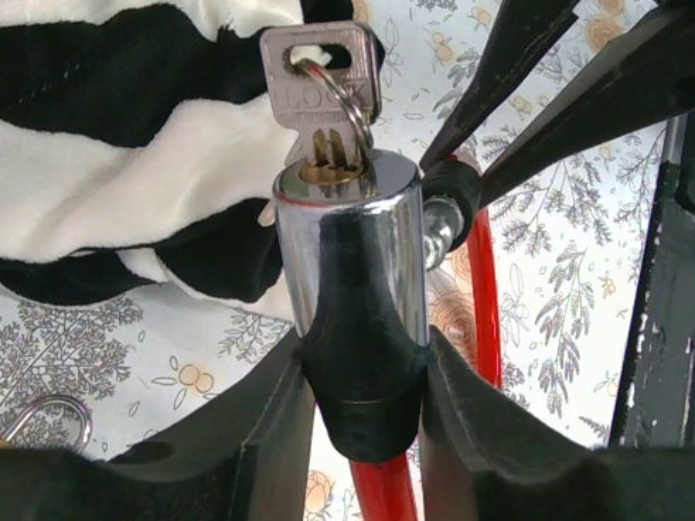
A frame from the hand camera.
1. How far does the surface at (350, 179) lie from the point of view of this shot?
98mm
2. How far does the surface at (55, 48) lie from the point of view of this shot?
216mm
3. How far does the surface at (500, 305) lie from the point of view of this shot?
348mm
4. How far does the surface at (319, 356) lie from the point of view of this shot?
108mm
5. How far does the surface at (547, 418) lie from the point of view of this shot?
338mm
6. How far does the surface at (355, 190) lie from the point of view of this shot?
96mm
